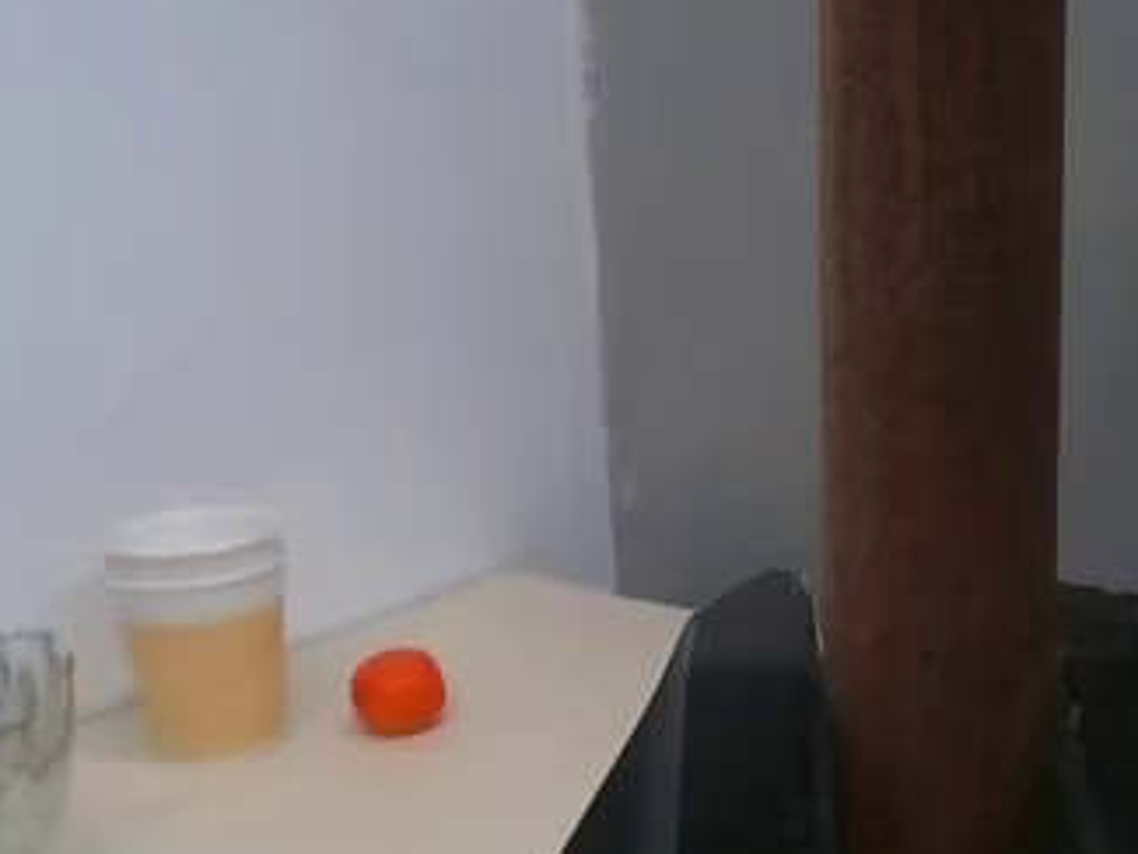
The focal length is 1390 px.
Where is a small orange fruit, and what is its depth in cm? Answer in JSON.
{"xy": [400, 694], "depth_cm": 64.1}
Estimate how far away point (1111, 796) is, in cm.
6.4
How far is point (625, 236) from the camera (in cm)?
94.5
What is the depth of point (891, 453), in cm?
6.9
